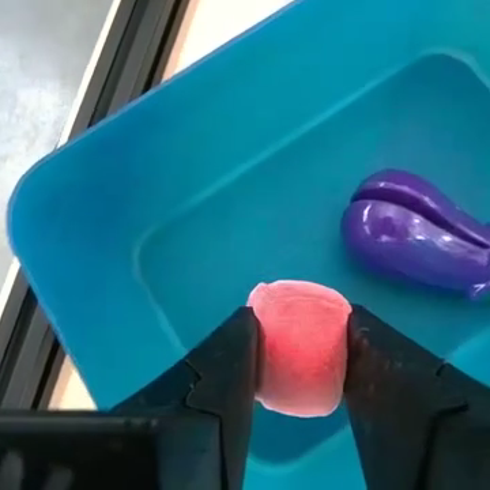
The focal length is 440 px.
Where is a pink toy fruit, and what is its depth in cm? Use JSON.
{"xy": [300, 339], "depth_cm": 8.9}
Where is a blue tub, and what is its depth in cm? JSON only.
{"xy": [93, 233], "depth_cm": 15.5}
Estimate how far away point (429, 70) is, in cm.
18.4
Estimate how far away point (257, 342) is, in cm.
8.9
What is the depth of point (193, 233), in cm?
17.6
